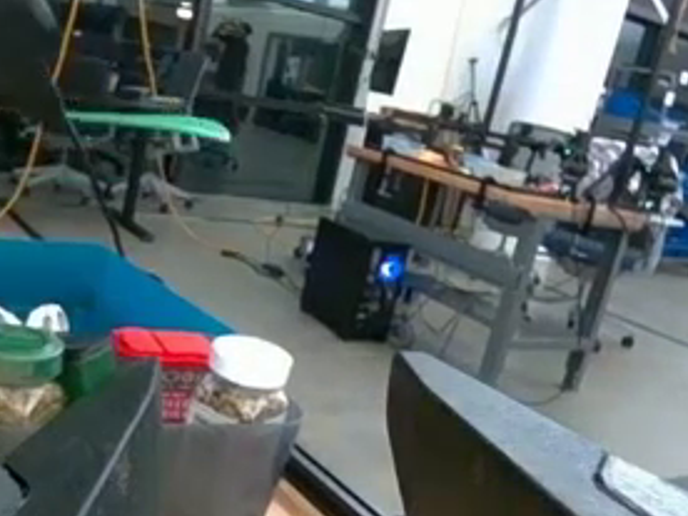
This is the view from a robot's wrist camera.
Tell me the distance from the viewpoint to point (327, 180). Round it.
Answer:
580 cm
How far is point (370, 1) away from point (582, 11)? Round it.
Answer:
151 cm
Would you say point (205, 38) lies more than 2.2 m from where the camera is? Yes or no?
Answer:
yes
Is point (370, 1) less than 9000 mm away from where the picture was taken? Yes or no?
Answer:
yes
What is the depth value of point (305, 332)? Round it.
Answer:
369 cm
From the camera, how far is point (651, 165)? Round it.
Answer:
373 cm
